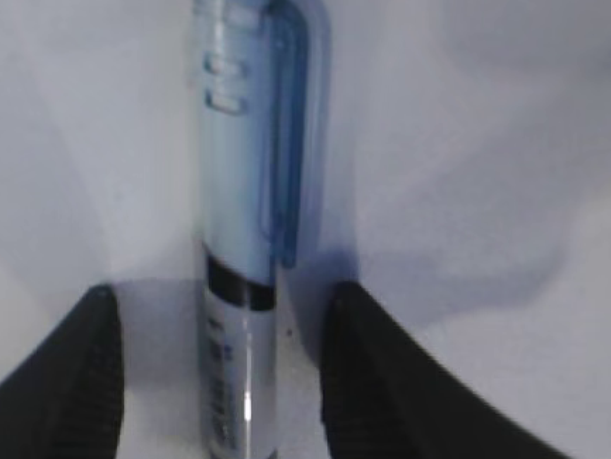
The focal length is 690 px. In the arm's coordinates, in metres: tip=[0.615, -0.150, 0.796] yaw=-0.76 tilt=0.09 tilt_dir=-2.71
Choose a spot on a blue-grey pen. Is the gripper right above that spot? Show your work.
Blue-grey pen: at (250, 41)
Going straight down, the gripper lands at: (221, 305)
Offset right in the image ≈ 0.004 m
Offset up in the image ≈ 0.048 m
Image right, in the arm's axes = (cos(yaw), sin(yaw)) = (cos(-0.76), sin(-0.76)) = (0.725, -0.689)
Image up, in the arm's axes = (-sin(yaw), cos(yaw)) = (0.689, 0.725)
Move = offset right × image right + offset up × image up = 0.004 × (0.725, -0.689) + 0.048 × (0.689, 0.725) = (0.036, 0.032) m
Goal = tip + move = (0.615, -0.150) + (0.036, 0.032) = (0.651, -0.118) m
Length of the move = √(0.036² + 0.032²) = 0.048 m
Lined up (within 0.02 m)? 0.048 ≥ 0.02, so no
